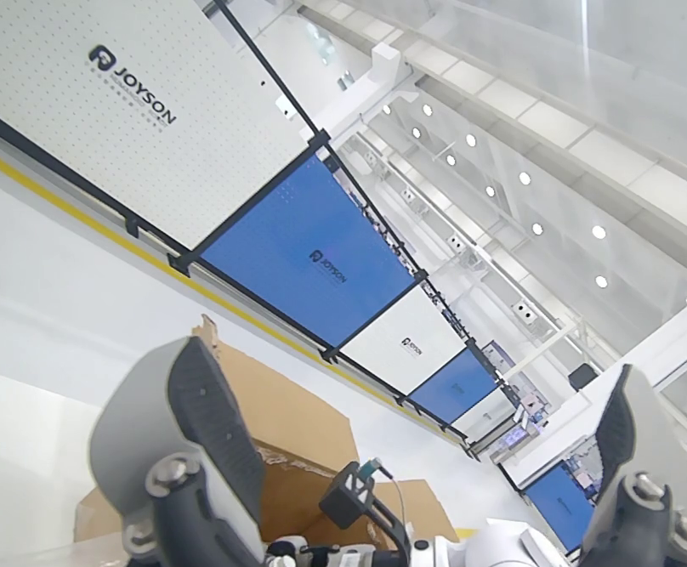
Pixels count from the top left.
Relative to the camera, the surface at 504,445 sits at a depth of 7.24 m.
Of the surface at 440,102 and the surface at 649,82, the more distant from the viewpoint is the surface at 440,102.
The depth of the surface at 144,170 is 2.34 m.
Comparing the surface at 293,229 with the surface at 116,371, the nearer to the camera is the surface at 116,371.
From the lens, the surface at 404,8 is about 10.35 m away.
The surface at 504,445 lies at a distance from the surface at 116,371 of about 7.44 m.
